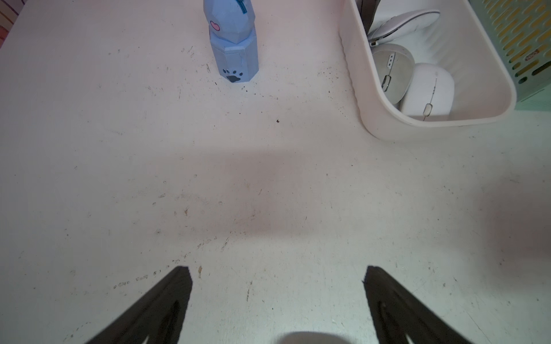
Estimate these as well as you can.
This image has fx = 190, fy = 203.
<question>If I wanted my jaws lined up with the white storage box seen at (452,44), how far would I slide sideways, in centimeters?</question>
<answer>Right: 25.2 centimeters</answer>
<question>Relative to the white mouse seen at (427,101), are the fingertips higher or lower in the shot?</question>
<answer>Lower</answer>
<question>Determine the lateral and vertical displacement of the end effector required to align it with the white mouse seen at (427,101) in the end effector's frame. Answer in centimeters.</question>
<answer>Right: 19.7 centimeters, up: 5.0 centimeters</answer>
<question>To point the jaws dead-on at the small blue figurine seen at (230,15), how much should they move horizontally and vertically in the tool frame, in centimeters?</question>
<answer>Left: 4.9 centimeters, up: 13.3 centimeters</answer>
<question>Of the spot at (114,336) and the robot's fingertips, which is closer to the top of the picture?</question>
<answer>The robot's fingertips</answer>
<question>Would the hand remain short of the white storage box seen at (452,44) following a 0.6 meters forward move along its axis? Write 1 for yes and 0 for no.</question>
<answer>0</answer>
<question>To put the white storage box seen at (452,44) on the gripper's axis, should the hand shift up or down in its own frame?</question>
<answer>Up</answer>
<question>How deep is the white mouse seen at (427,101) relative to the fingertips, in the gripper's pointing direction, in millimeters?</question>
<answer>198 millimeters</answer>
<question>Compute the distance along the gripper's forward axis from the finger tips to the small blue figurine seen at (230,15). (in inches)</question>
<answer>7.5 inches</answer>
